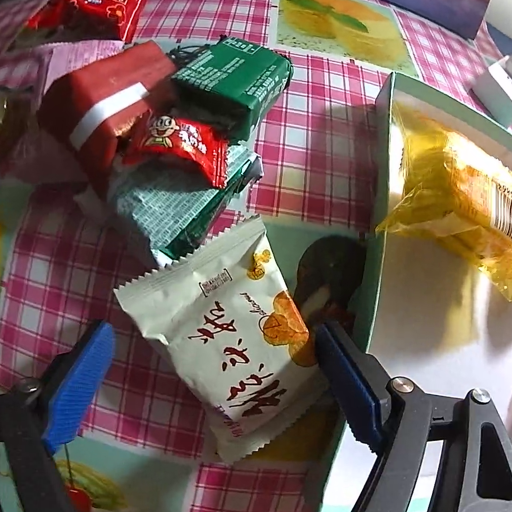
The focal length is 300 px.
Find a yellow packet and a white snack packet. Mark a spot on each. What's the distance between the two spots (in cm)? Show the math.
Yellow packet: at (463, 208), depth ≈ 8.5 cm
White snack packet: at (231, 336), depth ≈ 10.5 cm
Difference across the image ≈ 10.0 cm
Depth difference = 10.5 − 8.5 = 2.0 cm
Total distance = √(difference across the image² + depth difference²) = √(10.0² + 2.0²) = 10.2 cm
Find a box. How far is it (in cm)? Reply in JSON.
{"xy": [379, 208], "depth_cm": 12.1}
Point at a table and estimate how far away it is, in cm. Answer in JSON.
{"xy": [315, 148], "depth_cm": 15.3}
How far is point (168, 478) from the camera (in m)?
0.112
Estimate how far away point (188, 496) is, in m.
0.109
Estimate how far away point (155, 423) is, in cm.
12.1
